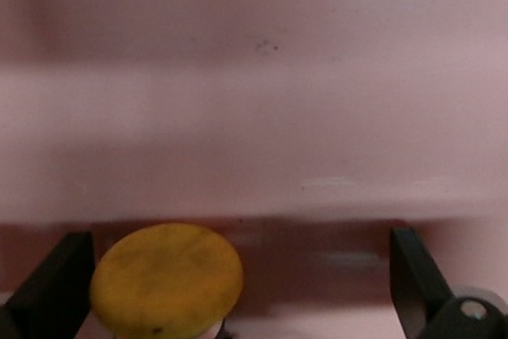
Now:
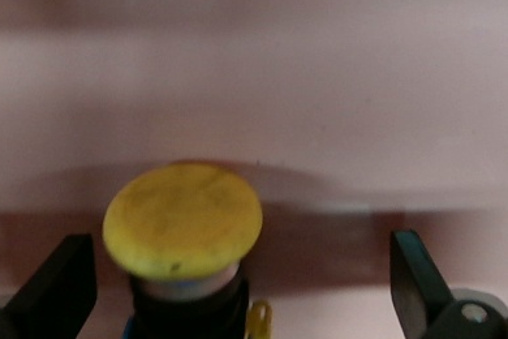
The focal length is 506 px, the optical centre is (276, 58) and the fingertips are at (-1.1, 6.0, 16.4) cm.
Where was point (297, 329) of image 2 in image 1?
out of view
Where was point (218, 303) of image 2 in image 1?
out of view
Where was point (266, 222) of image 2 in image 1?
[252, 266]
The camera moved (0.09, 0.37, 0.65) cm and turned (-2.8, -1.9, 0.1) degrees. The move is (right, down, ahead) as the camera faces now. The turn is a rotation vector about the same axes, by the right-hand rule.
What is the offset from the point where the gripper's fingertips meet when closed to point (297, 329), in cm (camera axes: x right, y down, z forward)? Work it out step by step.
In image 1: out of view, so can't triangulate
Estimated depth ≈ 16.0 cm
Right of the camera = (x - centre x) × depth / focal length = (297 - 276) × 16.0 / 506 = 0.7 cm
Down from the camera = (y - centre y) × depth / focal length = (329 - 58) × 16.0 / 506 = 8.6 cm
Offset = (right, down, depth) - fingertips = (0.7, 8.6, 16.0) - (-1.1, 6.0, 16.4) = (1.8, 2.6, -0.4) cm
Between the fingers? no
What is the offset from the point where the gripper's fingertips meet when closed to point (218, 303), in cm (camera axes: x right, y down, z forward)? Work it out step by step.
In image 1: out of view, so can't triangulate
Estimated depth ≈ 12.2 cm
Right of the camera = (x - centre x) × depth / focal length = (218 - 276) × 12.2 / 506 = -1.4 cm
Down from the camera = (y - centre y) × depth / focal length = (303 - 58) × 12.2 / 506 = 5.9 cm
Offset = (right, down, depth) - fingertips = (-1.4, 5.9, 12.2) - (-1.1, 6.0, 16.4) = (-0.3, -0.1, -4.2) cm
Between the fingers? maybe
